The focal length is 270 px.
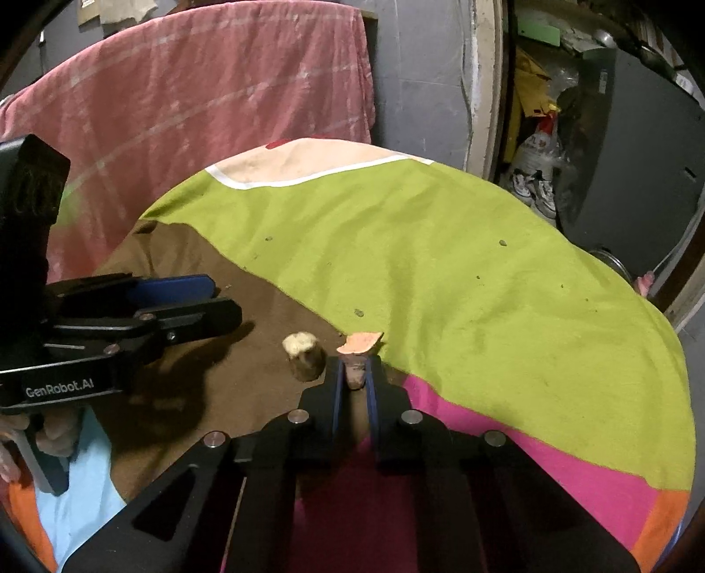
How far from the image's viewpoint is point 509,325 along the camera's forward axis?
0.119 m

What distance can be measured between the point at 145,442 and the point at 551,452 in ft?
0.611

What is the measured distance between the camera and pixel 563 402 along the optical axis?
0.280ft

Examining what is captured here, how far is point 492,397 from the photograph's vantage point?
0.324ft

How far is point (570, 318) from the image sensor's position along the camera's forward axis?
0.111 meters

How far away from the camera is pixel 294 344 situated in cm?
11.2

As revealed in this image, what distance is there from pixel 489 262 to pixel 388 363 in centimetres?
9.0

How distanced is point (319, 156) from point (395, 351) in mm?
197

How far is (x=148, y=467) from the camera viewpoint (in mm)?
82

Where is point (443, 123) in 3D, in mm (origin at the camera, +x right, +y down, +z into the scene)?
(201, -366, 473)

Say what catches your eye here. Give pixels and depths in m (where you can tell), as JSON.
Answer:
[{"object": "multi-coloured cloth", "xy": [440, 265], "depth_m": 0.151}, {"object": "pale stubby scrap", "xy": [304, 357], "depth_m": 0.111}, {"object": "pink blanket", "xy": [198, 97], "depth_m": 0.213}, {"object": "grey cabinet", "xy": [639, 154]}]

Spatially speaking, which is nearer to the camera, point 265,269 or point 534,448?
point 534,448

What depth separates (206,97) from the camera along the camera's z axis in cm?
22.0

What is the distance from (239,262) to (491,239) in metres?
0.172

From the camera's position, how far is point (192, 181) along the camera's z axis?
220 millimetres

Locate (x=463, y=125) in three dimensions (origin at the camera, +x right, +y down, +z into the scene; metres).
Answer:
(0.239, -0.352, 0.453)

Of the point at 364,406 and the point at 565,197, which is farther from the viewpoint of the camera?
the point at 565,197

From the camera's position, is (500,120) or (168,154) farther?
(500,120)
